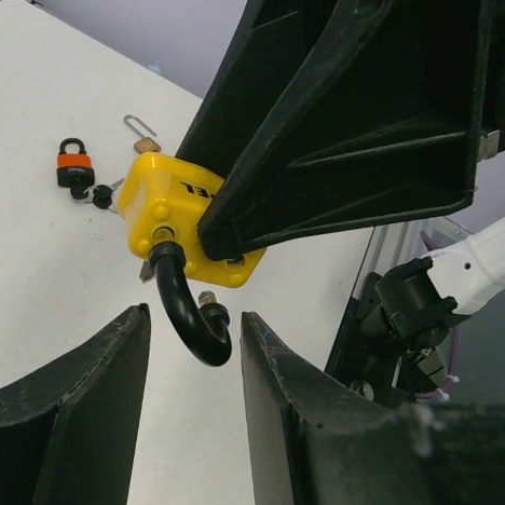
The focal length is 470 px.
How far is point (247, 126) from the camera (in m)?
0.174
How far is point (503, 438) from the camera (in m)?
0.032
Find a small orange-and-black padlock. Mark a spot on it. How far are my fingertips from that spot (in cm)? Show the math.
Where the fingertips would meet: pixel (192, 317), depth ~ 14.9 cm
Small orange-and-black padlock: pixel (72, 162), depth ~ 59.1 cm
Forward = object depth - fingertip depth = 59.1 - 14.9 = 44.2 cm
Right of the fingertips ~ -16.7 cm
Down from the fingertips ~ -14.7 cm
Distance = sqrt(forward**2 + right**2 + down**2) = sqrt(44.2**2 + (-16.7)**2 + (-14.7)**2) = 49.5 cm
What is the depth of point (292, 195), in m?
0.138
